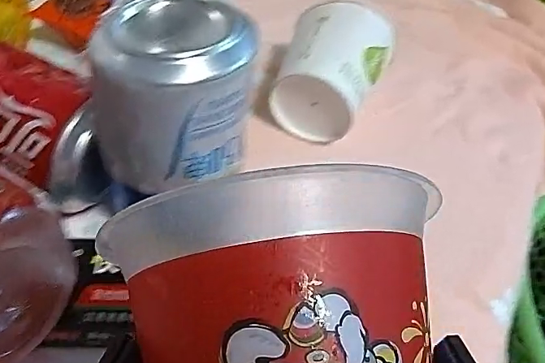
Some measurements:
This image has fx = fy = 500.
[request] If the tipped white paper cup at (334, 71) rolls and bumps the upright silver can at (175, 87), does the upright silver can at (175, 87) get pushed right or left as the camera sees it?
1: right
2: left
[reply] 2
[request] If the upright silver can at (175, 87) were pushed straight away from the red cola can at (1, 103), which way would it move from the camera's view, left or right?
1: left
2: right
[reply] 2
[request] When handing tools across in bottom-to-top image order, which of the tipped white paper cup at (334, 71) or the red plastic cup at (297, 339) passes over last?
1: the red plastic cup
2: the tipped white paper cup
[reply] 2
[request] In a mirrored copy of the camera image, which side of the red cola can at (1, 103) would the tipped white paper cup at (334, 71) appear on: left or right?
1: left
2: right
[reply] 1
